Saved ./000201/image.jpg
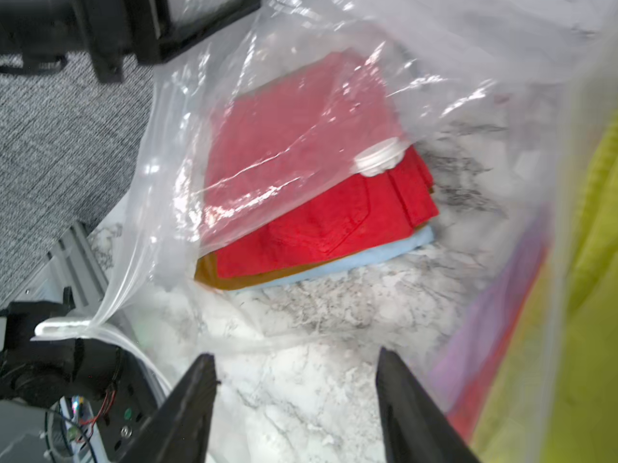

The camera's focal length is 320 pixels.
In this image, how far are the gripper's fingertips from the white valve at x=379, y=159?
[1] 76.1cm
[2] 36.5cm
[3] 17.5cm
[3] 17.5cm
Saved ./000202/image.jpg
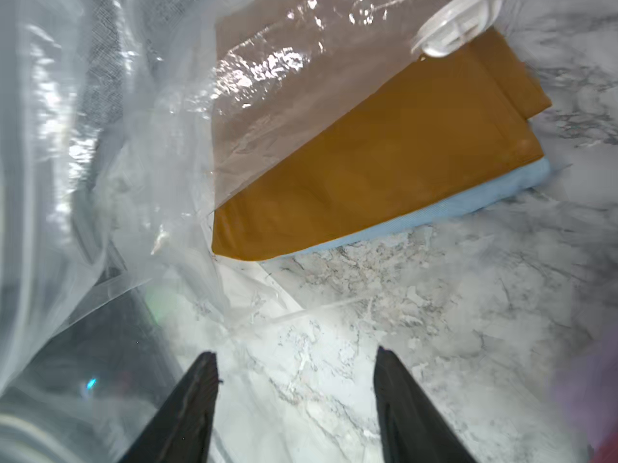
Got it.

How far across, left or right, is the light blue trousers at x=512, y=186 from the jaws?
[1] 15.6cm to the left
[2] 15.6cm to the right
[2] 15.6cm to the right
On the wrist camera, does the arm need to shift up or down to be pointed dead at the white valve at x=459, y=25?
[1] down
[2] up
[2] up
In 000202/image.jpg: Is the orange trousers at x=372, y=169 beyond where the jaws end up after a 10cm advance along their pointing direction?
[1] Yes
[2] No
[1] Yes
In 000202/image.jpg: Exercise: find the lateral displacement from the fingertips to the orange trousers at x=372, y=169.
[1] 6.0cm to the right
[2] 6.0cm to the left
[1] 6.0cm to the right
